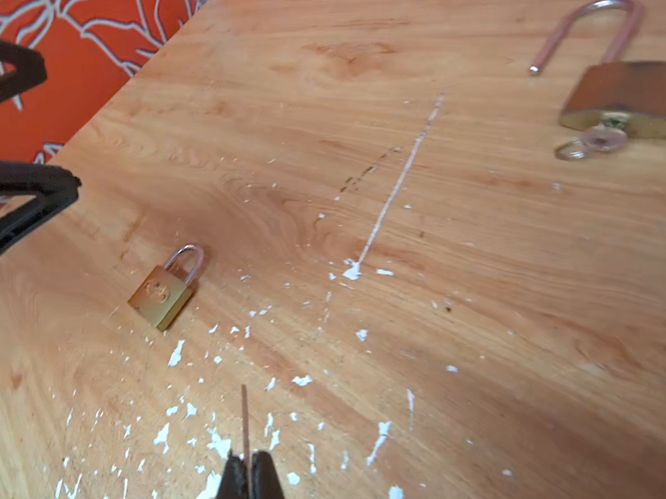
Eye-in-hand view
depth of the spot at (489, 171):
28.7 cm
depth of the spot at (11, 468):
24.4 cm
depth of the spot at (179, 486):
21.2 cm
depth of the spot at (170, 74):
56.5 cm
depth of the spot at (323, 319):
25.4 cm
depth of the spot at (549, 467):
18.7 cm
